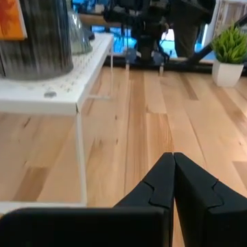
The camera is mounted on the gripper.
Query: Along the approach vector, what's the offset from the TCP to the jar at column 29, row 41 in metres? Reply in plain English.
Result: 0.119 m ahead.
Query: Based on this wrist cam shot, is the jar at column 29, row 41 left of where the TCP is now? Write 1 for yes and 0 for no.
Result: 1
